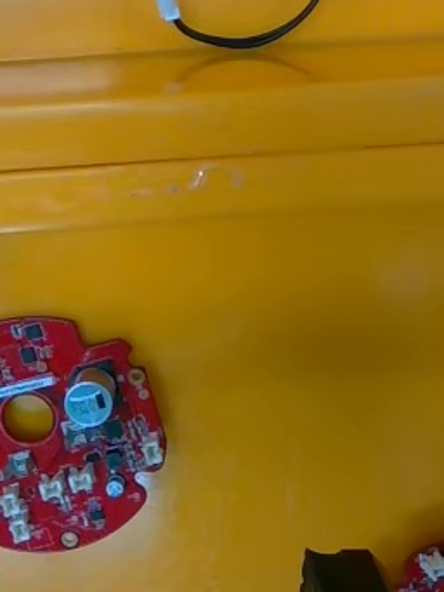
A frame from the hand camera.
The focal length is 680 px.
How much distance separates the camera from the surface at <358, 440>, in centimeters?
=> 26.9 cm.
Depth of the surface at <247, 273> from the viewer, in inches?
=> 9.3 in.
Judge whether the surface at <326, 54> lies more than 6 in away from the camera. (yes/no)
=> Yes.
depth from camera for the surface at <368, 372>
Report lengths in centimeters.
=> 25.8 cm.
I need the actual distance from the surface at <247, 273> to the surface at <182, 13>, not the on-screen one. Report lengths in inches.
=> 3.5 in.
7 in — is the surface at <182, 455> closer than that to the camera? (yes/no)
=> No.
